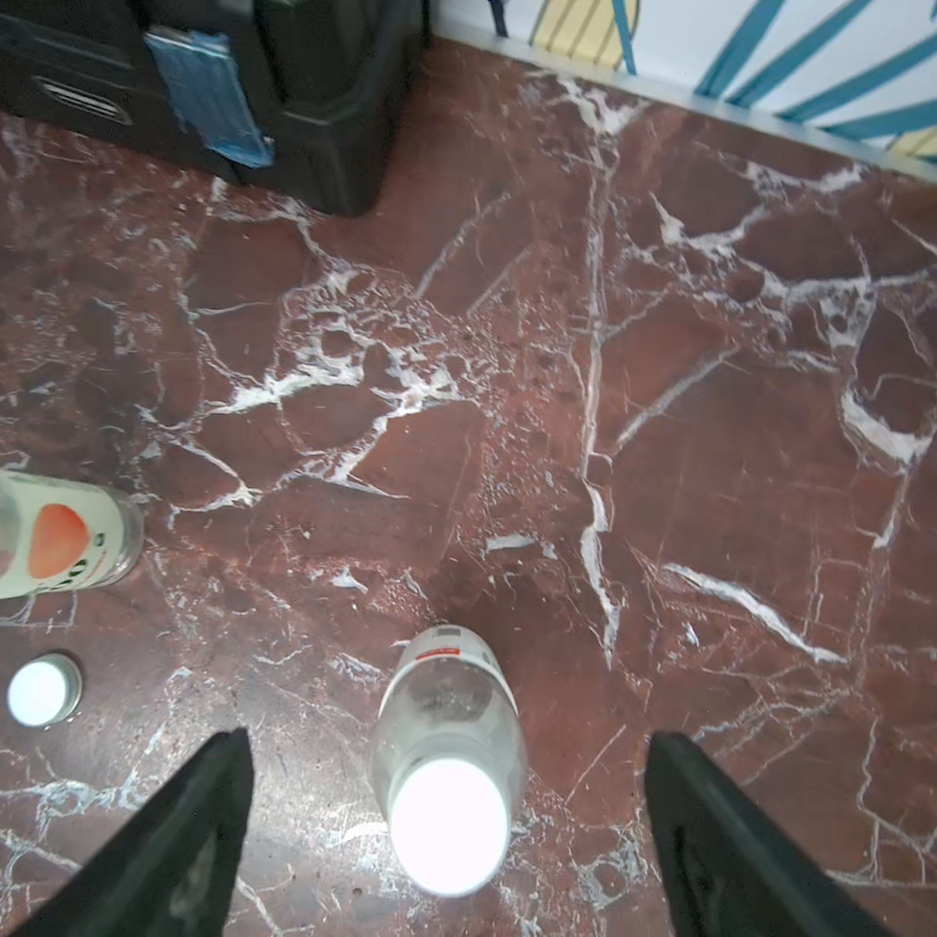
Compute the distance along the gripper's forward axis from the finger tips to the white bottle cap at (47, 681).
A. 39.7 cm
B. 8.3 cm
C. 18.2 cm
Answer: C
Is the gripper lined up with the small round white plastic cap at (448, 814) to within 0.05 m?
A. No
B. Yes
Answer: A
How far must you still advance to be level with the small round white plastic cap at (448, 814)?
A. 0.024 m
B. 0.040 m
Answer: B
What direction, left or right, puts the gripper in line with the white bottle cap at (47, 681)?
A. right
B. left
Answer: B
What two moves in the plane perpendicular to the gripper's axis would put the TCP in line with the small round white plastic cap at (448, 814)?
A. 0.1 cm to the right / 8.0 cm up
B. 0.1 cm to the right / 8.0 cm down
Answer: B
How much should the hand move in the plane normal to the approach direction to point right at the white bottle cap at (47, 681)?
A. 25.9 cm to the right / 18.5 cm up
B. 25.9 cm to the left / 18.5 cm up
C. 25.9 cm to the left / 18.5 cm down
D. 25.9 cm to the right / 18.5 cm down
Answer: C
